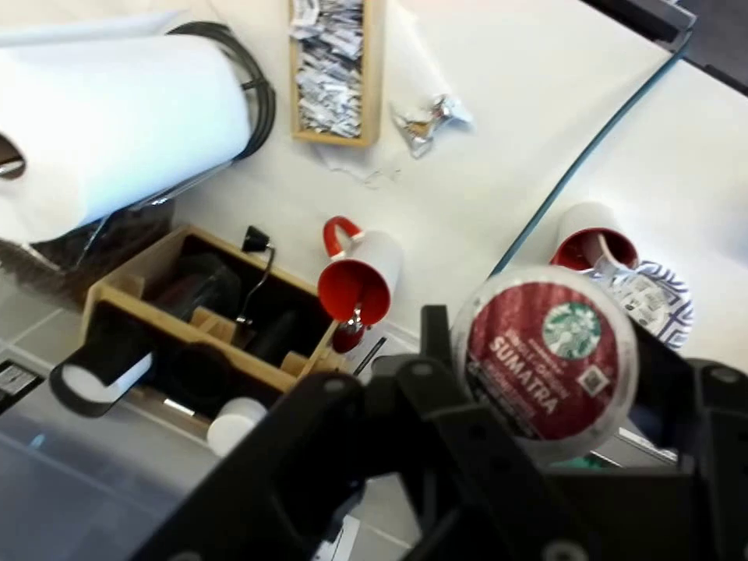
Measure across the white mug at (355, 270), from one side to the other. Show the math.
True size ≈ 8.5 cm
Opposite edges: (327, 266), (397, 278)
Apparent size = √((397 - 327)² + (278 - 266)²) = 71 px
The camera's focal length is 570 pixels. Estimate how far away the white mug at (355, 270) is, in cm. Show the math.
Depth = focal length × true size / apparent size = 570 × 8.5 / 71 = 68.2 cm
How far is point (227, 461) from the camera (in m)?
0.095
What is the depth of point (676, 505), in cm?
8.9
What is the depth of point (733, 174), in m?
0.643
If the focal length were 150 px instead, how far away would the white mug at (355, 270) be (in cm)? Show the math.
Depth = focal length × true size / apparent size = 150 × 8.5 / 71 = 18.0 cm
